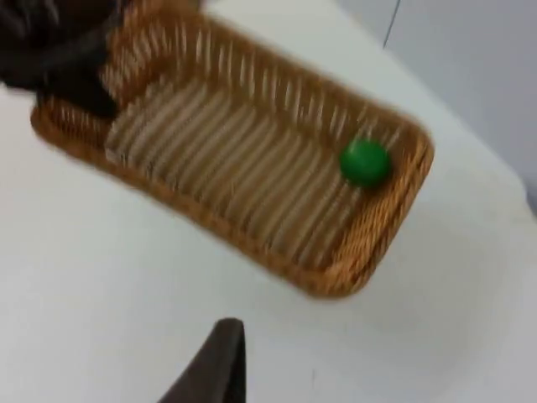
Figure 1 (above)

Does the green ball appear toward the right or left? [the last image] right
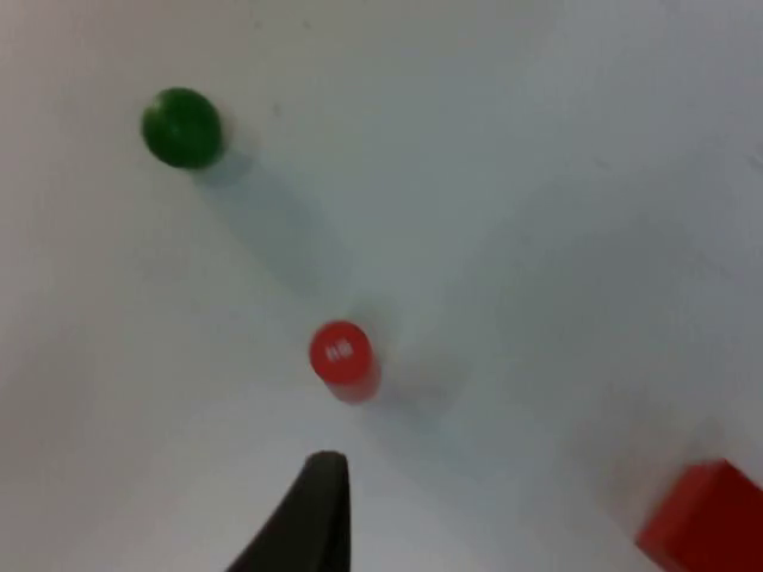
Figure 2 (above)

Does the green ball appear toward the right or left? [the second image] left
